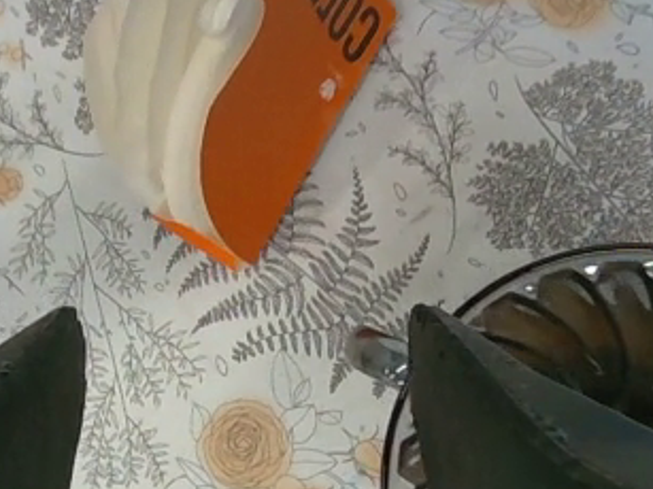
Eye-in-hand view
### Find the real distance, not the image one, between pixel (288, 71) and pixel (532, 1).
12.6 centimeters.

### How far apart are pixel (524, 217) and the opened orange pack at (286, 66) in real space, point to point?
12.1 centimeters.

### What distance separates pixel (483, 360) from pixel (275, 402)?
25.5 centimeters.

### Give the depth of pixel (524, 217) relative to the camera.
35.7 centimeters.

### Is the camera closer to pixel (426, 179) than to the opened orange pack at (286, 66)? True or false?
False.

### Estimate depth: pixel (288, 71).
31.1 centimeters.

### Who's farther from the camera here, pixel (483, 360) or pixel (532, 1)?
Pixel (532, 1).

